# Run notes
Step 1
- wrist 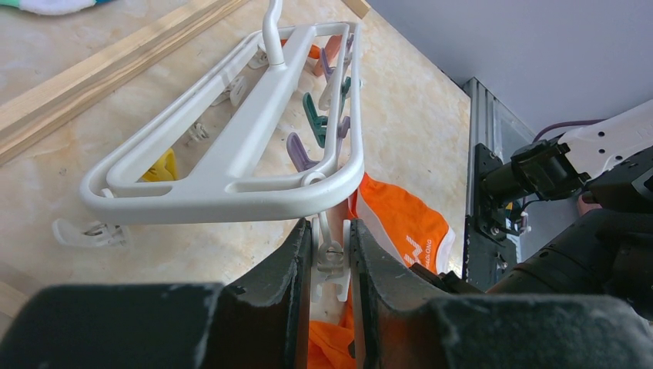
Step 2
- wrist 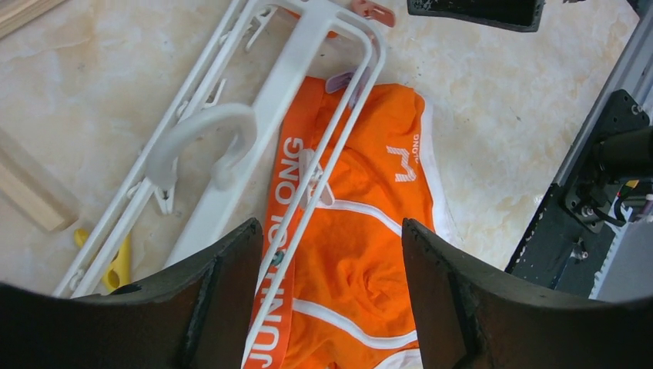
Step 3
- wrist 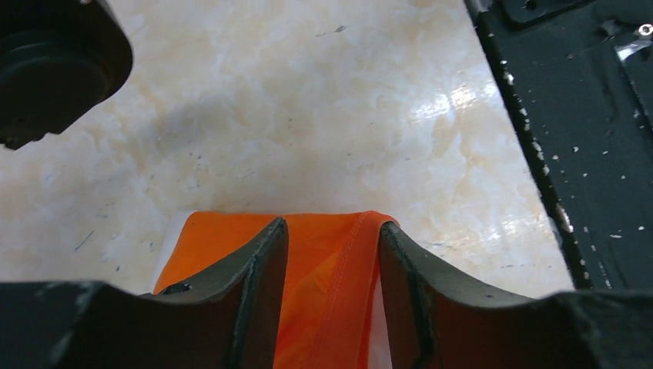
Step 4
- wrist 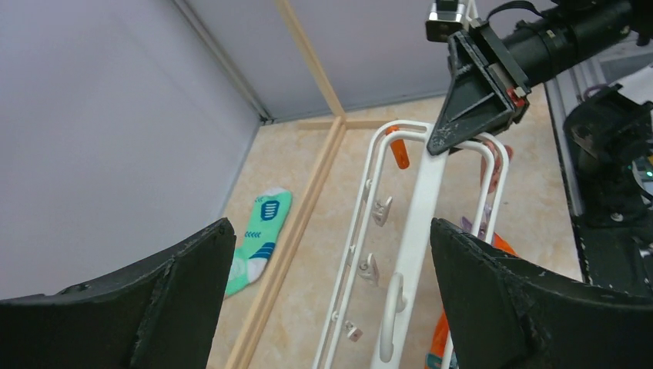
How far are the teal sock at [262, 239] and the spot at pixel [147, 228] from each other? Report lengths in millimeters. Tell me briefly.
Close to 235 mm.
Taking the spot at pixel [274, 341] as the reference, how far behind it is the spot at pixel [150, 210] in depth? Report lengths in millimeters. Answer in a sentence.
I'd say 106 mm.
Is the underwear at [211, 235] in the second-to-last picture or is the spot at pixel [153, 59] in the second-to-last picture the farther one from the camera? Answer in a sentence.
The spot at pixel [153, 59] in the second-to-last picture is further away.
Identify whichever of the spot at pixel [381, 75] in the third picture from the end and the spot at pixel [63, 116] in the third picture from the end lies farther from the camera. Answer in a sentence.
The spot at pixel [381, 75] in the third picture from the end is farther.
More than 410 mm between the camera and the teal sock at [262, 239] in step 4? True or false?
True.
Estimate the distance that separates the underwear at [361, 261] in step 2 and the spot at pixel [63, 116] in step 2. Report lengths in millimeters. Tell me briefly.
Close to 268 mm.
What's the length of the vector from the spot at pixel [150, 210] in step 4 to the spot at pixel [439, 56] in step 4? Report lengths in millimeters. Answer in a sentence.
They're about 713 mm apart.
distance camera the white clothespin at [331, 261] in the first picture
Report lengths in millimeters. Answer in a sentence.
It's roughly 142 mm from the lens.
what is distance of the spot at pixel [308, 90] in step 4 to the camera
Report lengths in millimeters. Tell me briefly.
Maybe 915 mm.
